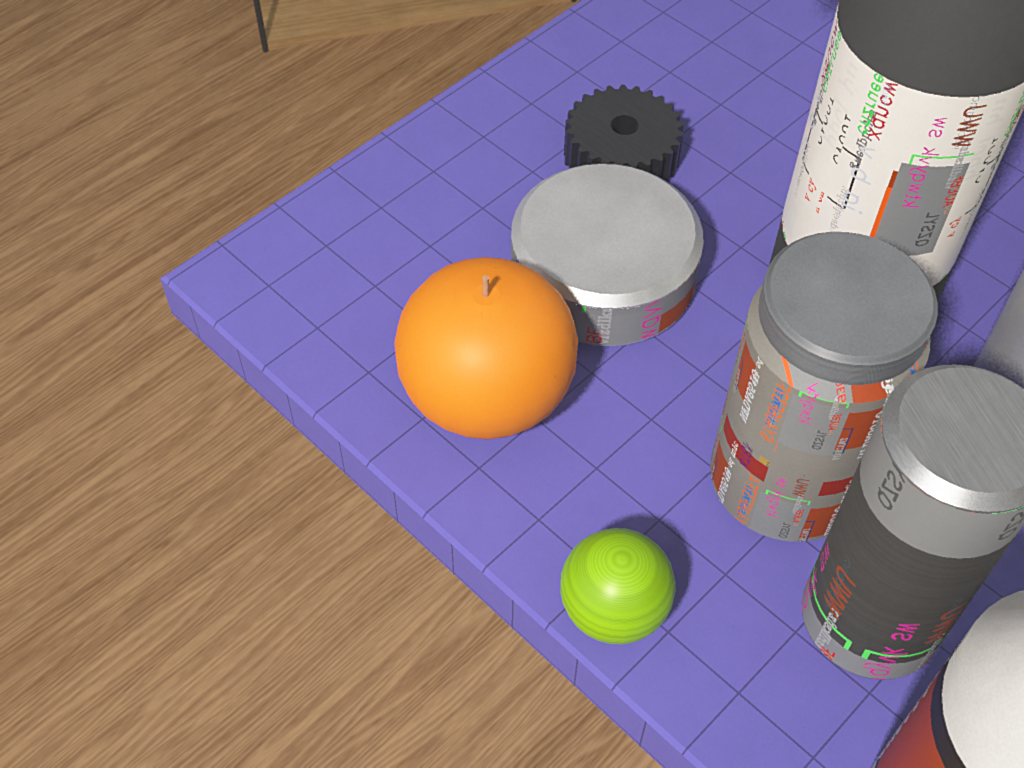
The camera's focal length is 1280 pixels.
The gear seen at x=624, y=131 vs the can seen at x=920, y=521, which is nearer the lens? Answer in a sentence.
The nearer to the camera, of the gear seen at x=624, y=131 and the can seen at x=920, y=521, is the can.
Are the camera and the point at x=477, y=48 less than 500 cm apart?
yes
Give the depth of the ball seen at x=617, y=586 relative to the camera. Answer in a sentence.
The estimated depth of the ball seen at x=617, y=586 from the camera is 45.5 cm.
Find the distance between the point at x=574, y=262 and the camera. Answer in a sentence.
Judging by eye, the point at x=574, y=262 is 54.9 cm from the camera.
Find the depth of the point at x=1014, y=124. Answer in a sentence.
The camera sees the point at x=1014, y=124 at a depth of 47.2 cm.
